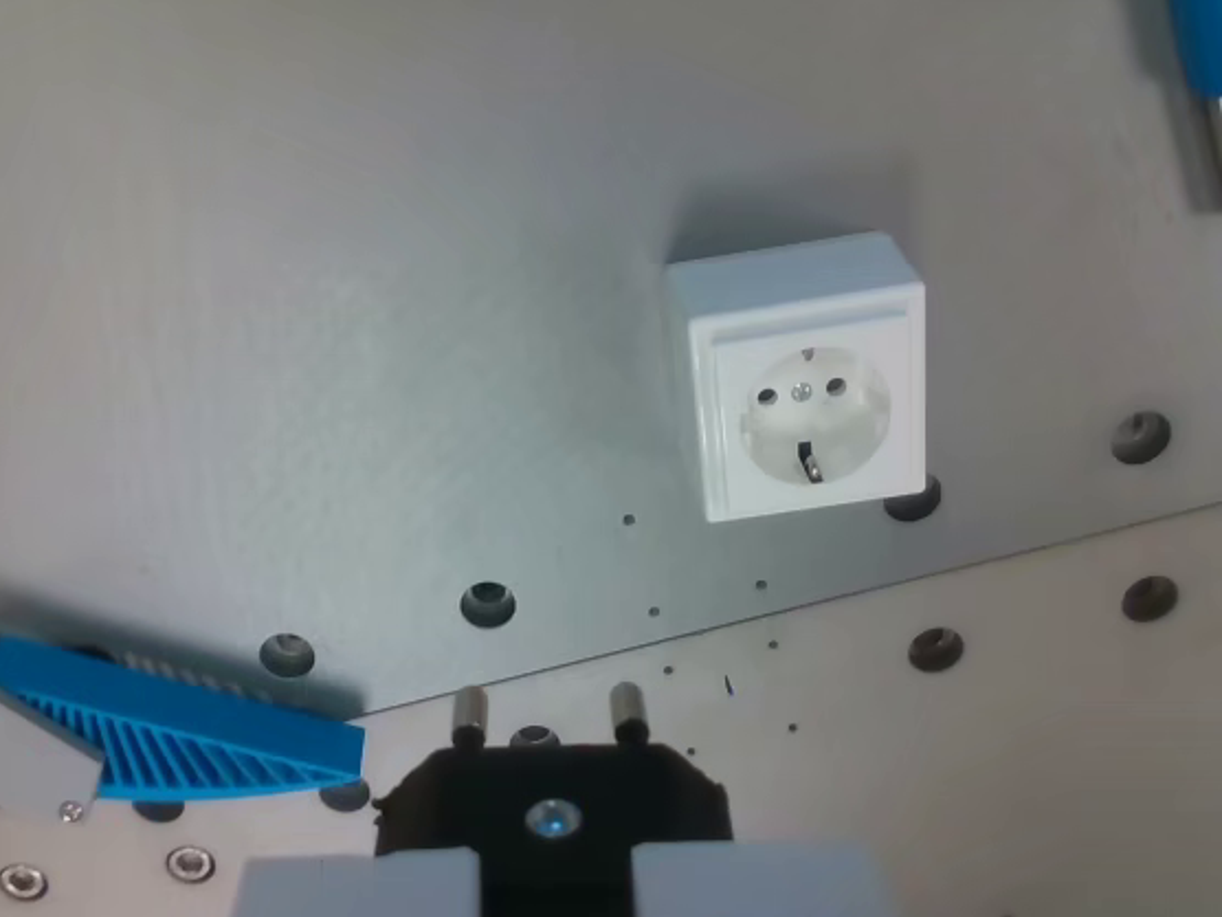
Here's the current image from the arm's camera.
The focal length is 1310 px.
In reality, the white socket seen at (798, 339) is 6 cm wide.
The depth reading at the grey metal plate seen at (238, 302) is 39 cm.
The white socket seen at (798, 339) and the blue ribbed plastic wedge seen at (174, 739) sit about 23 cm from each other.
